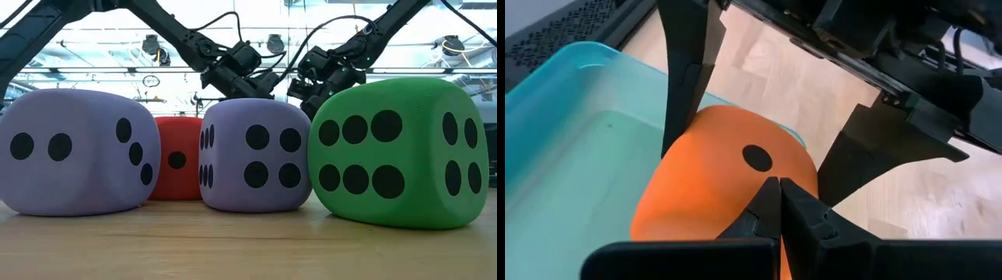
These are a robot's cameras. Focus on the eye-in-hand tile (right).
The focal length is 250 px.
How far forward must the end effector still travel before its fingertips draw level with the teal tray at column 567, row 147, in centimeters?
About 6.5 cm.

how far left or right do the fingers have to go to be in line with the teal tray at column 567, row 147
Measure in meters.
Roughly 0.142 m to the left.

